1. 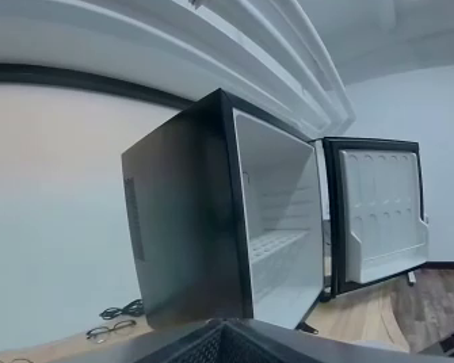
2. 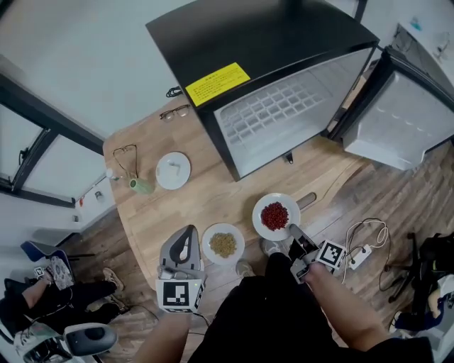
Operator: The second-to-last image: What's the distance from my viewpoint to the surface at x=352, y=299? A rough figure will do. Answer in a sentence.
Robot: By my estimate, the surface at x=352, y=299 is 0.50 m from the camera.
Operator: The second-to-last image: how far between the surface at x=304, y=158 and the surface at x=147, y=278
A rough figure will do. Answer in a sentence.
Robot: The vector from the surface at x=304, y=158 to the surface at x=147, y=278 has a length of 0.53 m.
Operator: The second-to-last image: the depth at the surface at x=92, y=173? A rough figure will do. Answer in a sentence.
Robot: The range from the camera to the surface at x=92, y=173 is 0.84 m.
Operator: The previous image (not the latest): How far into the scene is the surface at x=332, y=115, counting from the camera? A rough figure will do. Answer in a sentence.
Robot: The camera is separated from the surface at x=332, y=115 by 2.39 m.
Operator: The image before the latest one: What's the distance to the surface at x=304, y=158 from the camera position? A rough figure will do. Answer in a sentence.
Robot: By my estimate, the surface at x=304, y=158 is 0.58 m from the camera.
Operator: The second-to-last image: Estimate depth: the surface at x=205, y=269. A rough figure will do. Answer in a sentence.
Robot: The camera is separated from the surface at x=205, y=269 by 0.29 m.
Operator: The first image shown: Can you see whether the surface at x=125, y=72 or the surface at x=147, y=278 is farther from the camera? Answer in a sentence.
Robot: Looking at the surface at x=125, y=72 and the surface at x=147, y=278, the one further back is the surface at x=125, y=72.
